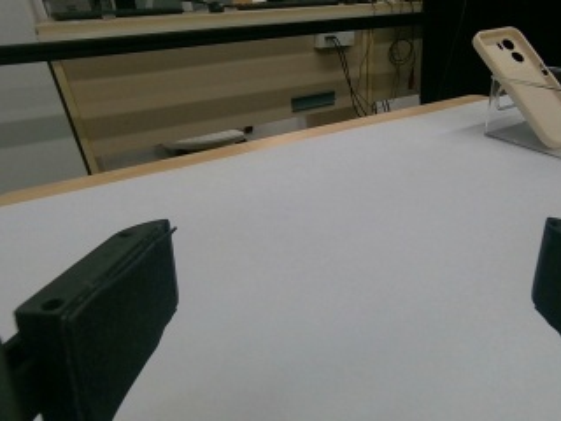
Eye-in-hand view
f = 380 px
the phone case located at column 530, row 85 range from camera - 40cm
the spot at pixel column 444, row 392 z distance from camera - 17cm
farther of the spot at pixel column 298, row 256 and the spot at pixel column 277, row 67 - The spot at pixel column 277, row 67
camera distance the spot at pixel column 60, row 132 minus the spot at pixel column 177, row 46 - 24cm
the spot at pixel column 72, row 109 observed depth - 130cm
